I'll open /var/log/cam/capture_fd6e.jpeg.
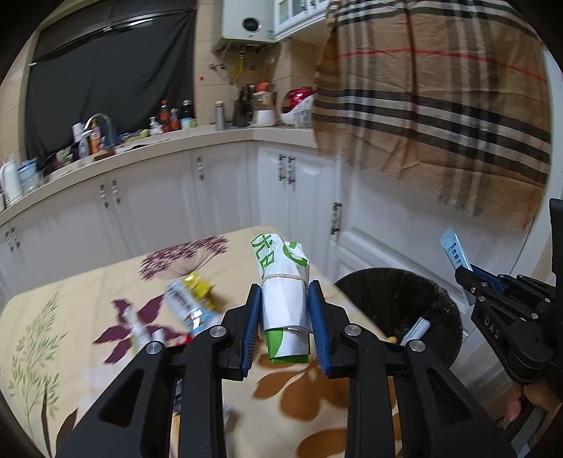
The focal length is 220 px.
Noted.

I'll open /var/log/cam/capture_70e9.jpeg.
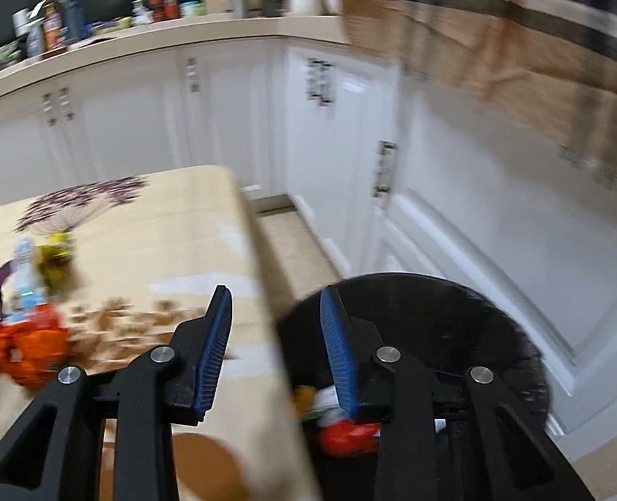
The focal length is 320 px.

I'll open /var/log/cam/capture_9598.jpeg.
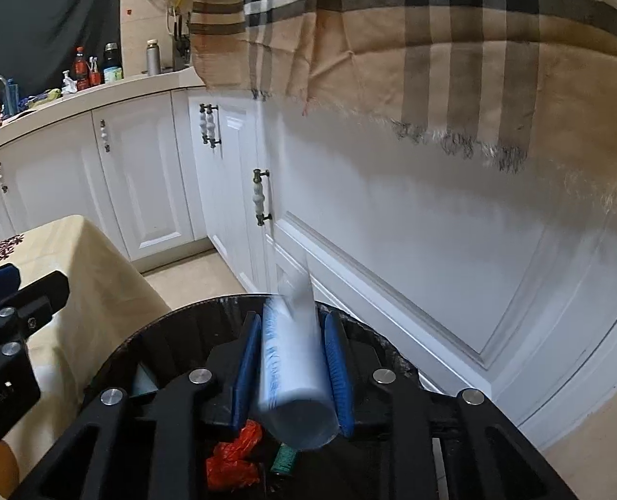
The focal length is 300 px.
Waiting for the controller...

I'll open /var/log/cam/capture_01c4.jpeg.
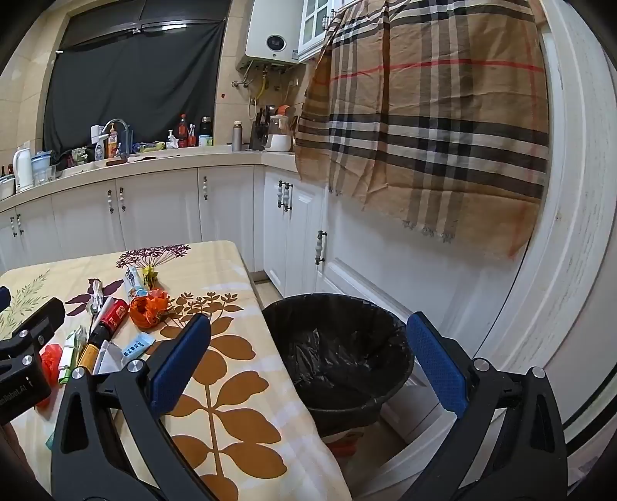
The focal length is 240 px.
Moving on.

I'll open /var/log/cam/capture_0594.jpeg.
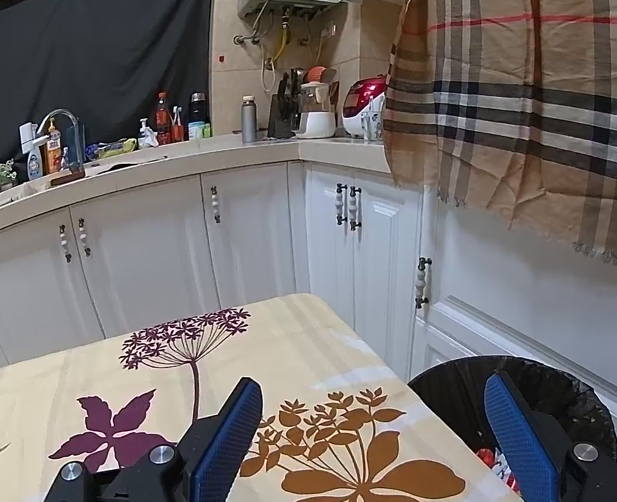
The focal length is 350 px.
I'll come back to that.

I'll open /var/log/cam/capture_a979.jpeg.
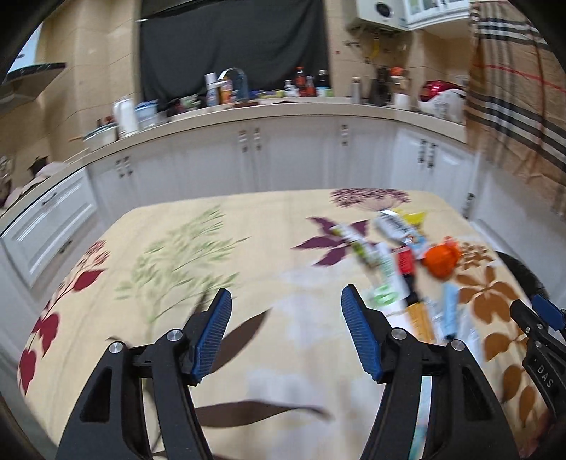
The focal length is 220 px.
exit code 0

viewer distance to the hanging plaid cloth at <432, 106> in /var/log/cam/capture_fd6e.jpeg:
11.4 inches
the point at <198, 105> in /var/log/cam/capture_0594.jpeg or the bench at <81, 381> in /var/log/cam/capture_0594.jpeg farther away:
The point at <198, 105> in /var/log/cam/capture_0594.jpeg
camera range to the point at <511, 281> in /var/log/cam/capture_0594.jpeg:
20.5 inches
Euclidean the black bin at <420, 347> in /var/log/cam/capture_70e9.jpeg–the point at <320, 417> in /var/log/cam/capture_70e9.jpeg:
5.3 inches
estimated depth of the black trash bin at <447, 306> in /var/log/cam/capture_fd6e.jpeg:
12.4 inches
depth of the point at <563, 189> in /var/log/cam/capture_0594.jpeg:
14.3 inches
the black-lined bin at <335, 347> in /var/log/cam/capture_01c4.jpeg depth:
18.3 inches
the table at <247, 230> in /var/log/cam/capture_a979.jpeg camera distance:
13.2 inches
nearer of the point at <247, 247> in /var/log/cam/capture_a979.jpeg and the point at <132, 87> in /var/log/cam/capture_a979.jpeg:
The point at <247, 247> in /var/log/cam/capture_a979.jpeg
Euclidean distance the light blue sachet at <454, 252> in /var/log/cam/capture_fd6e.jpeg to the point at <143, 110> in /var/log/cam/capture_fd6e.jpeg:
68.1 inches
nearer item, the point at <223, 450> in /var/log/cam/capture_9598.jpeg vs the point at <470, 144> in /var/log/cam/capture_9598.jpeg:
The point at <470, 144> in /var/log/cam/capture_9598.jpeg
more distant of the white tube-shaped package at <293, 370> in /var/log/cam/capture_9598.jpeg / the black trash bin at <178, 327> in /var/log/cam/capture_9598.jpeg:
The black trash bin
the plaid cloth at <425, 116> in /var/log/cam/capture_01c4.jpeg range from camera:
12.9 inches
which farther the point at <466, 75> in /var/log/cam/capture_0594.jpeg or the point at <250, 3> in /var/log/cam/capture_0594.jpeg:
The point at <250, 3> in /var/log/cam/capture_0594.jpeg
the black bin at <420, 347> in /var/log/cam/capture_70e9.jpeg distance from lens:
13.4 inches
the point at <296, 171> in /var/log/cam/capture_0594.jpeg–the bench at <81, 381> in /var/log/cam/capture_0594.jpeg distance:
38.6 inches
